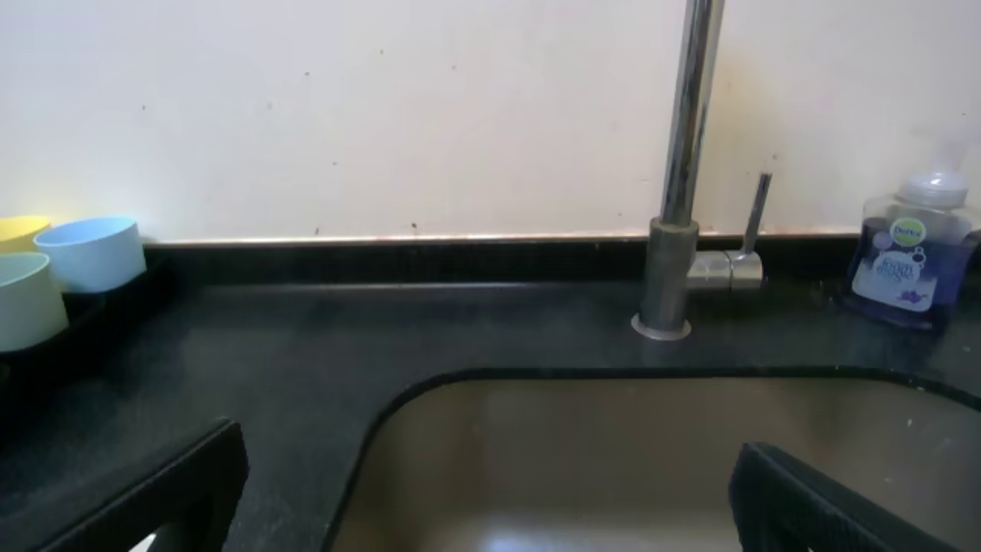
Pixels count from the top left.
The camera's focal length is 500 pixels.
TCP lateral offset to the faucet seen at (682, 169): right 0.14 m
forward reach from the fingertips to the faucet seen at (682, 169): 0.30 m
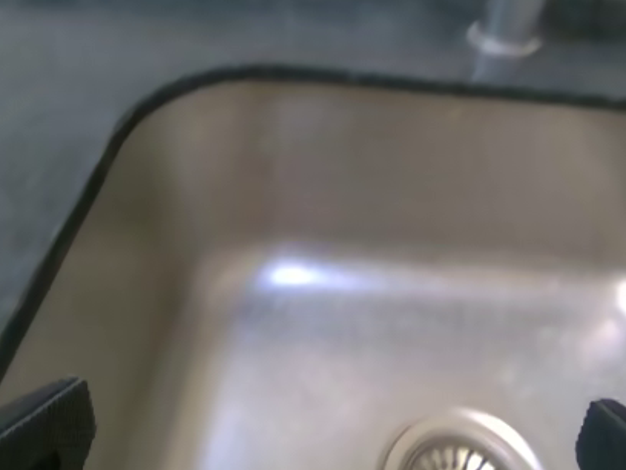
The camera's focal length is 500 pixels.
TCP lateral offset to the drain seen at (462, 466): right 0.08 m
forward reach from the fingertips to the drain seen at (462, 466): 0.16 m
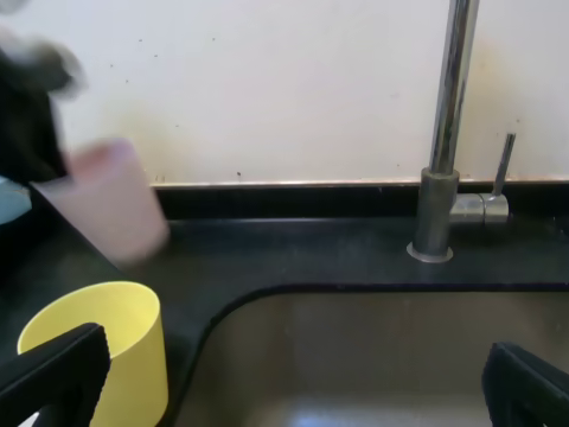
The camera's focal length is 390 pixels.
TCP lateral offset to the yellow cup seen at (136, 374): left 0.09 m
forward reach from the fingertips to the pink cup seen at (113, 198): 0.19 m
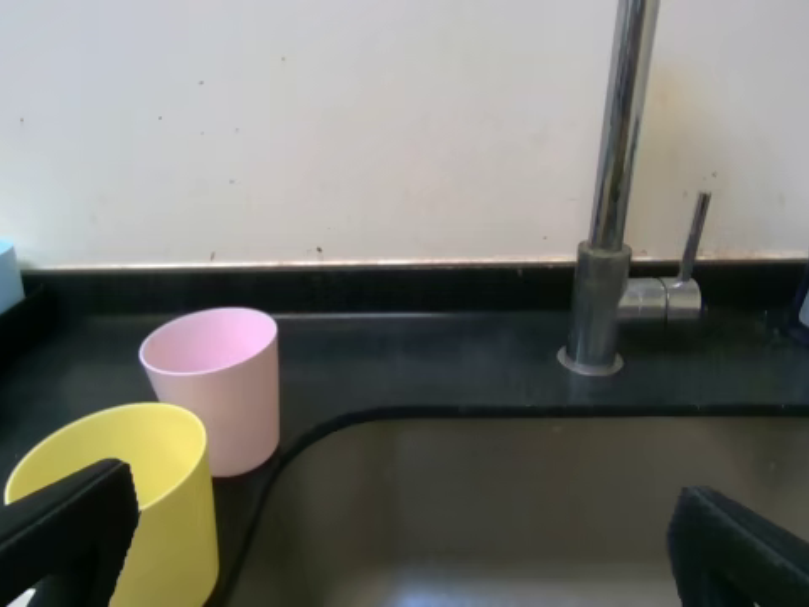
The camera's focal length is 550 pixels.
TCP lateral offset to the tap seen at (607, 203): right 0.14 m
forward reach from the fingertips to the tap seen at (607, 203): 0.30 m
